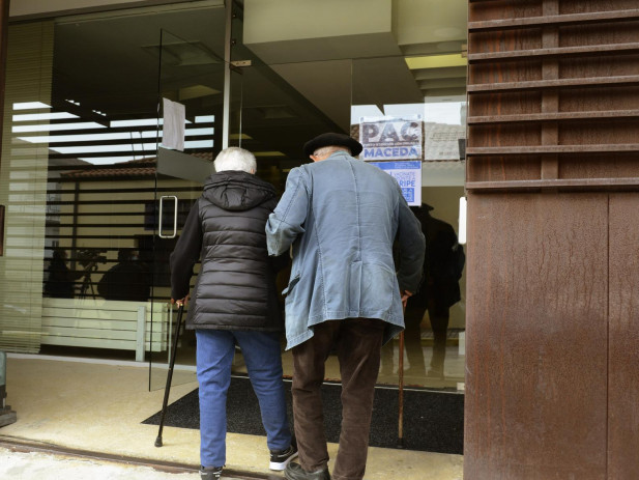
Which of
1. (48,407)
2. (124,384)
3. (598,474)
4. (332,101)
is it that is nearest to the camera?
(598,474)

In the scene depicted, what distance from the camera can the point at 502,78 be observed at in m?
2.43

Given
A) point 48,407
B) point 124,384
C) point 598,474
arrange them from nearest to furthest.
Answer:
1. point 598,474
2. point 48,407
3. point 124,384

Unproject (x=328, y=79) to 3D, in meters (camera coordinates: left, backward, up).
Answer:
(-0.10, -6.40, 1.76)

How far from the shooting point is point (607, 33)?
7.66 ft

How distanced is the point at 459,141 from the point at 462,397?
6.48 ft

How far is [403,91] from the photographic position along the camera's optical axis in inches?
183

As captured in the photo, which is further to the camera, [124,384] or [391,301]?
[124,384]

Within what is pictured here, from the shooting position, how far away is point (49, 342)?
603 cm

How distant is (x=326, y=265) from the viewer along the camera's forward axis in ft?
8.26

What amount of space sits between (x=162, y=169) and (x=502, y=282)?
2904 mm

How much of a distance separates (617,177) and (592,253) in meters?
0.31

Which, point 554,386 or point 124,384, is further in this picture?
point 124,384

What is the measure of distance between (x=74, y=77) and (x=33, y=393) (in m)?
3.92

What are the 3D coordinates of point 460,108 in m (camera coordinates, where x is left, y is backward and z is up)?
(-1.10, -4.57, 1.02)

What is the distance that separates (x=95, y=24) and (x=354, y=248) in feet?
14.7

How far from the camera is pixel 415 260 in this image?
2831 millimetres

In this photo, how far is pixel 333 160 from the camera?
267 centimetres

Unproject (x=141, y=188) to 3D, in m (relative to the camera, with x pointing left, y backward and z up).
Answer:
(2.04, -6.66, 0.59)

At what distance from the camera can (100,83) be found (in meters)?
7.03

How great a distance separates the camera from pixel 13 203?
5.86m

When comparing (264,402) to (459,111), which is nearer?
(264,402)

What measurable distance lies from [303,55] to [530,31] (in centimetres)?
343
